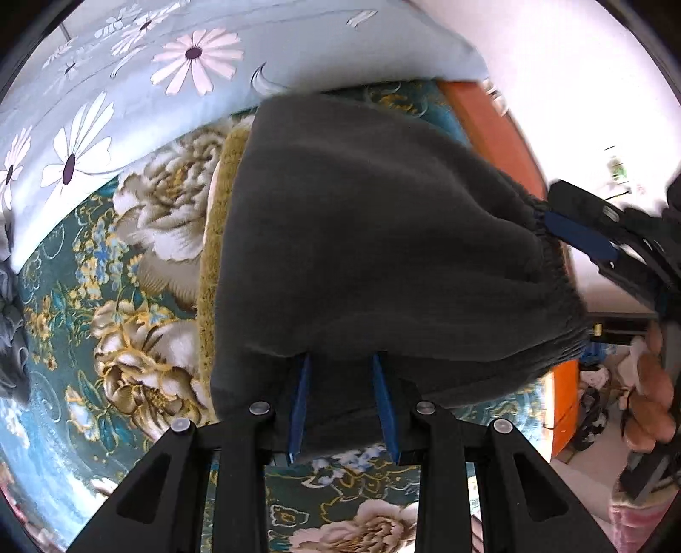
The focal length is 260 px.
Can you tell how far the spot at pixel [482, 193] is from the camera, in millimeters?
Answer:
138 millimeters.
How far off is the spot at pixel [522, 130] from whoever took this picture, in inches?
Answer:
34.8 inches.
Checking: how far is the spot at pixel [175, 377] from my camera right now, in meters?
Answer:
0.239 meters.
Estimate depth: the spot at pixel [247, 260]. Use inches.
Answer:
4.6 inches.
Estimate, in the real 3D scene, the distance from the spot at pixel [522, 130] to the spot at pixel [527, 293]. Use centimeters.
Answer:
136.3 centimeters.
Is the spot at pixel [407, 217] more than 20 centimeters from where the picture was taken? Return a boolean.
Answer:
False
